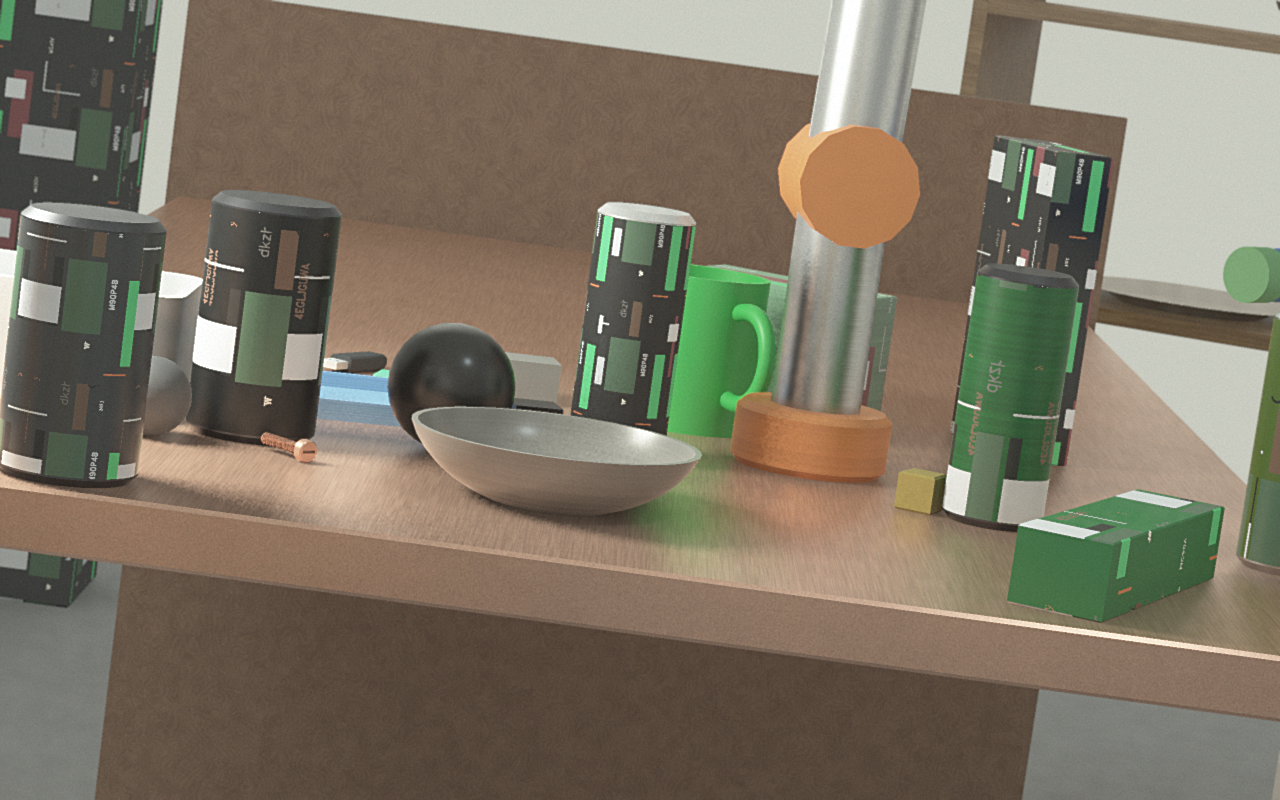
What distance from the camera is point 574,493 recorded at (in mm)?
1665

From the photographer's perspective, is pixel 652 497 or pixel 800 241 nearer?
pixel 652 497

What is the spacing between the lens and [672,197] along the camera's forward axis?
2.962 meters

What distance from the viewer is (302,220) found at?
5.756 feet

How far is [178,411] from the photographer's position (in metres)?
1.742

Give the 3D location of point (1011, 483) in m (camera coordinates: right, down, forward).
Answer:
(0.192, 0.043, 1.814)

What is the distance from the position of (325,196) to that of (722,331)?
3.356ft

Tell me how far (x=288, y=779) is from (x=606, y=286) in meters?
1.264

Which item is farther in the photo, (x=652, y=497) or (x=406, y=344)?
(x=406, y=344)

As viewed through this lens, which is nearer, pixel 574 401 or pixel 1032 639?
pixel 1032 639

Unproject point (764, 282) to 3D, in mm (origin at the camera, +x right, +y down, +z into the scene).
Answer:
(72, -68, 2021)

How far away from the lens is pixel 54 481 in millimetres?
1586

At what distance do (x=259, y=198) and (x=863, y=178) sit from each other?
0.333 meters

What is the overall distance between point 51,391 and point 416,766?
1490 millimetres

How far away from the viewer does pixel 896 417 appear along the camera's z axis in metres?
2.201

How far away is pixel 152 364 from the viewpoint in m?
1.740

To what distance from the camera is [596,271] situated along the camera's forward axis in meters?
1.872
